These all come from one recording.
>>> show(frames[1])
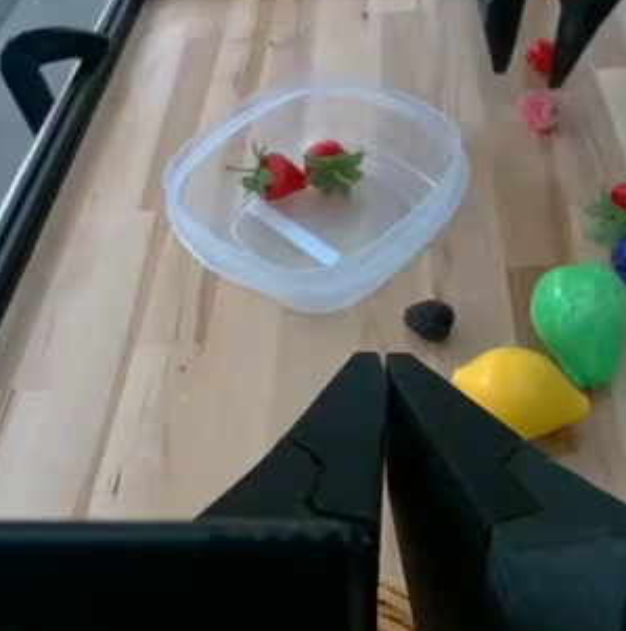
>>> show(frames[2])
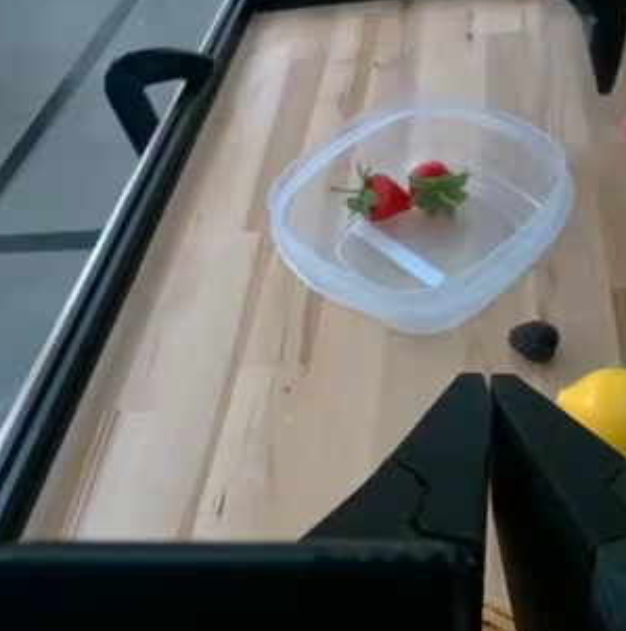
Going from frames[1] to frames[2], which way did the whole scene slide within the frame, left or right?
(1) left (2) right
(2) right
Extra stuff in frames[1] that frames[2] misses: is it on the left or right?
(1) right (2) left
(1) right
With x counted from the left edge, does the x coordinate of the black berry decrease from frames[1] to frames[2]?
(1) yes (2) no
(2) no
